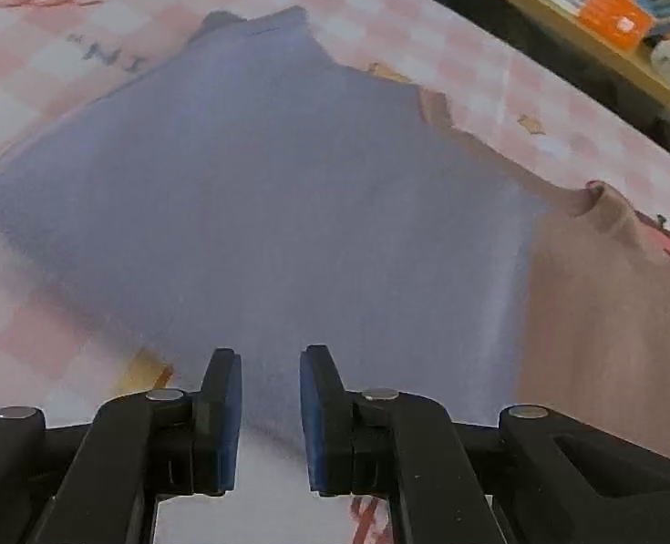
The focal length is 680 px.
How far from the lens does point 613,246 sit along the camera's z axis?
349 millimetres

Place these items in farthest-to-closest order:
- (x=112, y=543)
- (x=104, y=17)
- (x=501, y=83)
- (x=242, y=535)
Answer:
1. (x=501, y=83)
2. (x=104, y=17)
3. (x=242, y=535)
4. (x=112, y=543)

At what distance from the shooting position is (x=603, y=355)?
0.975 feet

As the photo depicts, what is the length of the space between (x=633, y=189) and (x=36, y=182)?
384 mm

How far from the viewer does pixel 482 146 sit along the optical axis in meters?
0.371

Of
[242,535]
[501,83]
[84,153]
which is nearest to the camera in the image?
[242,535]

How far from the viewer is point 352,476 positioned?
100 millimetres

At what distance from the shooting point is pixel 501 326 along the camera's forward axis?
0.851 feet

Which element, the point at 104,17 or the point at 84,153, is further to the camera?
the point at 104,17

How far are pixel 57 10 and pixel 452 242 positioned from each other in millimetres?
227

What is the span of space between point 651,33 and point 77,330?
1.733ft

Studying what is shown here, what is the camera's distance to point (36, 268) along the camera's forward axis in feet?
0.728

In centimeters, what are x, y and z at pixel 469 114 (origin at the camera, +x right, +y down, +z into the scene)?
(8.3, -9.5, 40.5)

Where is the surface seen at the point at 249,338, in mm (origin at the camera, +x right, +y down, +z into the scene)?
(-28, 22, 221)

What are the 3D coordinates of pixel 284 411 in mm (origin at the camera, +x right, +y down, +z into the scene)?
(-15, 45, 215)

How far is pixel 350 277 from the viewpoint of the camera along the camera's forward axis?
9.78 inches

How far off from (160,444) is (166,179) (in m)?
0.157

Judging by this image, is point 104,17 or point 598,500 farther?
point 104,17

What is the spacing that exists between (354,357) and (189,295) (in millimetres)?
59

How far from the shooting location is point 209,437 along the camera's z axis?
0.098m

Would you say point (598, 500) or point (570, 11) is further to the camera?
point (570, 11)

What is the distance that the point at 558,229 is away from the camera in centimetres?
33.7

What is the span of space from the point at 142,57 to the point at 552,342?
9.22 inches
